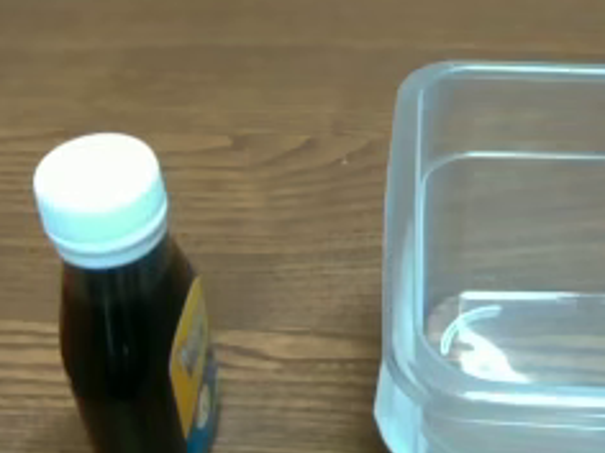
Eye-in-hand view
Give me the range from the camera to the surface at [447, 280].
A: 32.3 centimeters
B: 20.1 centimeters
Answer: A
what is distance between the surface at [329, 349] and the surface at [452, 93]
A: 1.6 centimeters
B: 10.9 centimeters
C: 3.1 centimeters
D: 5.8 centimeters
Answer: B
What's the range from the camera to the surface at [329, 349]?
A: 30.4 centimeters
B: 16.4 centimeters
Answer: A
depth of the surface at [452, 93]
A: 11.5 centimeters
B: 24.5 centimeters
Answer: B
